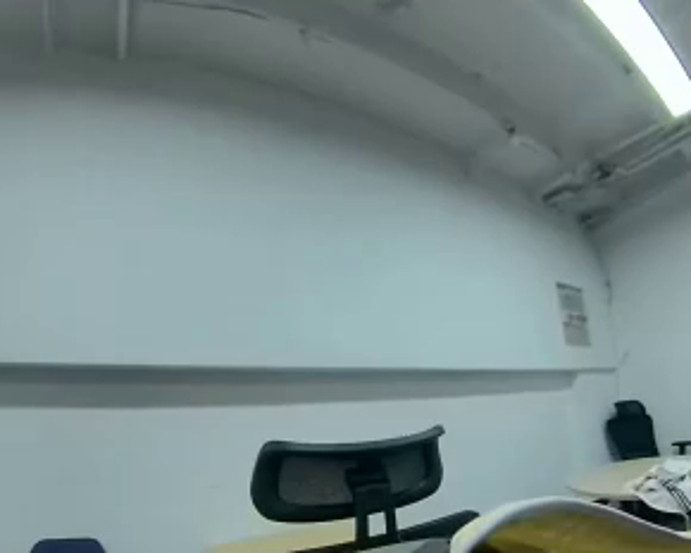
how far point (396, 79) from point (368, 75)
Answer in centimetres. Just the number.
17.7
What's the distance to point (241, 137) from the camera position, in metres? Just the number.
2.029
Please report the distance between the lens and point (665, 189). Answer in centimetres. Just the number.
254.8
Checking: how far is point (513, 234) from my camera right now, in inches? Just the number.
104.8
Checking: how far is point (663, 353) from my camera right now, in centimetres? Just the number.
229.9
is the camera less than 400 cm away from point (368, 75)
yep
